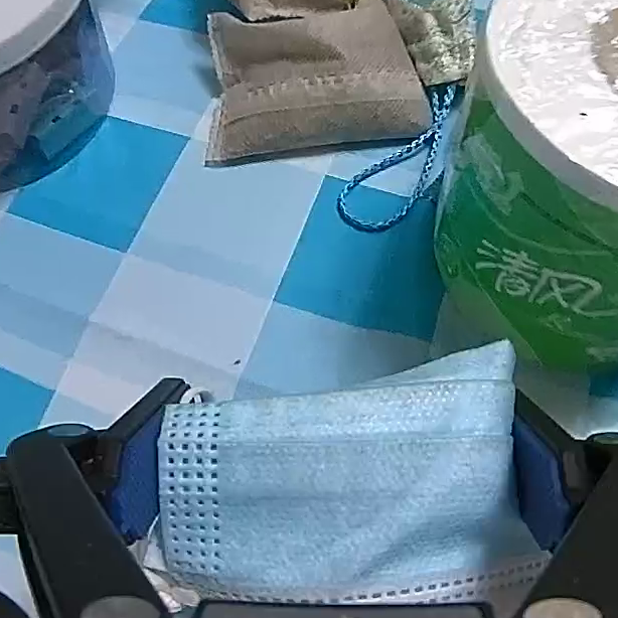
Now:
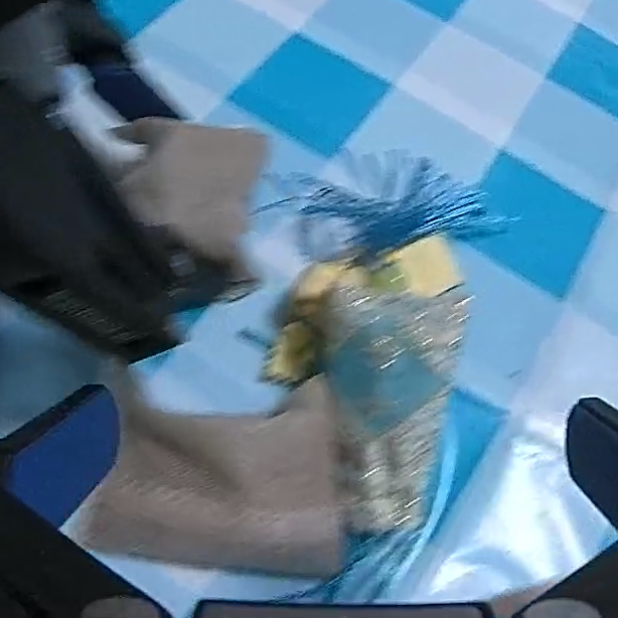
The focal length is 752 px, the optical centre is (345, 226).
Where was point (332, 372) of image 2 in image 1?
out of view
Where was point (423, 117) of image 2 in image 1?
out of view
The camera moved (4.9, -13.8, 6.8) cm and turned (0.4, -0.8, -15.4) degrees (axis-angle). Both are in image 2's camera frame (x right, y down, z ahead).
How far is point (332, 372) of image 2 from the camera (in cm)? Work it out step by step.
Same point in image 1: out of view, so can't triangulate
Depth ≈ 23.5 cm
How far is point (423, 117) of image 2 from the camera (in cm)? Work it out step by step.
Same point in image 1: out of view, so can't triangulate
Depth ≈ 33.9 cm
